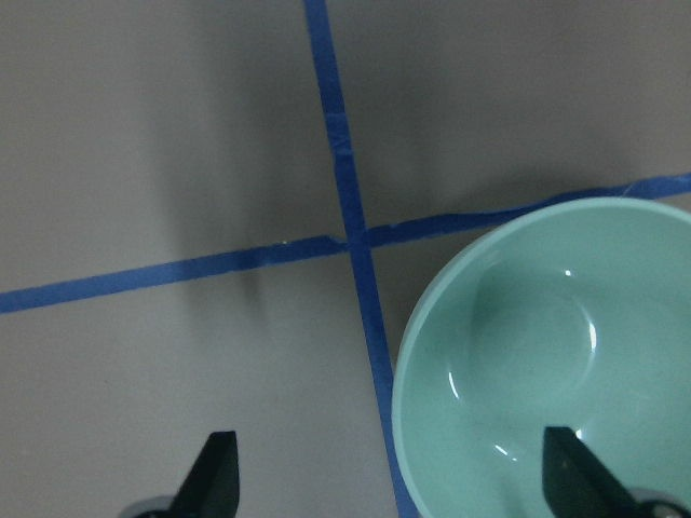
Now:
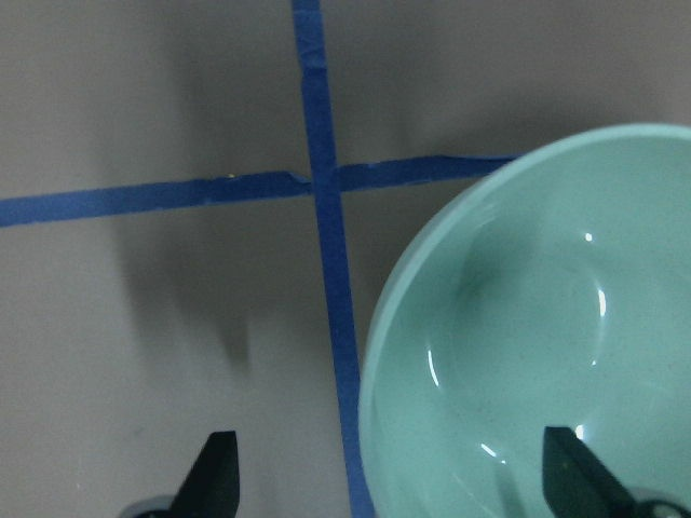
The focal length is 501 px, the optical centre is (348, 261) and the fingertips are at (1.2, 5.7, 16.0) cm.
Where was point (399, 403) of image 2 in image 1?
[425, 415]
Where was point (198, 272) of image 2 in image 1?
[258, 318]
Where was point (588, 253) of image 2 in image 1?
[578, 287]
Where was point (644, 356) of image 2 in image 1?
[630, 369]
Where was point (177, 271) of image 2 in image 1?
[241, 318]
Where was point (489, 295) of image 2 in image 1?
[498, 322]
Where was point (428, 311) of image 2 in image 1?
[446, 338]
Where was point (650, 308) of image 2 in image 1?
[632, 329]
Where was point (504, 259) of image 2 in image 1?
[508, 293]
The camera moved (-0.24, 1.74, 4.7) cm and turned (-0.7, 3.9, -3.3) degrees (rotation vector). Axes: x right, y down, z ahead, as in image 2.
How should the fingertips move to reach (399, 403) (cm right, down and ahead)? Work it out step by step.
Same point in image 1: (425, 415)
Lens distortion: small
Without the rotation = (425, 415) rotated by (0.7, -3.9, 3.3) degrees = (382, 410)
Parallax in x = 382 − 399 = -17 px
Pixels from centre = 382 − 348 = 34 px
Depth = (focal length × move right − pixels from centre × move ahead) / parallax = (501 × (-0.24) − 34 × 4.7) / (-17) = (-120.24 − 159.8) / (-17) = -280.04 / (-17) = 16.5 cm
Right of the camera = (x − centre x) × depth / focal length = (399 − 348) × 16.5 / 501 = 1.7 cm
Down from the camera = (y − centre y) × depth / focal length = (403 − 261) × 16.5 / 501 = 4.7 cm
From the fingertips = (right, down, depth) − fingertips = (1.7, 4.7, 16.5) − (1.2, 5.7, 16.0) = (0.5, -1.0, 0.5) cm
Would the fingertips close on that exact spot? maybe
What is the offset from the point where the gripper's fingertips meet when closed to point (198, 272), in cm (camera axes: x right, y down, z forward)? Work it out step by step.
Same point in image 1: (258, 318)
Lens distortion: small
Without the rotation = (258, 318) rotated by (0.7, -3.9, 3.3) degrees = (219, 306)
Parallax in y = 306 − 272 = 34 px
Pixels from centre = 306 − 261 = 45 px
Depth = (focal length × move down − pixels from centre × move ahead) / parallax = (501 × 1.74 − 45 × 4.7) / 34 = (871.74 − 211.5) / 34 = 660.24 / 34 = 19.4 cm
Right of the camera = (x − centre x) × depth / focal length = (198 − 348) × 19.4 / 501 = -5.8 cm
Down from the camera = (y − centre y) × depth / focal length = (272 − 261) × 19.4 / 501 = 0.4 cm
From the fingertips = (right, down, depth) − fingertips = (-5.8, 0.4, 19.4) − (1.2, 5.7, 16.0) = (-7.0, -5.3, 3.4) cm
Would the fingertips close on that exact spot? no
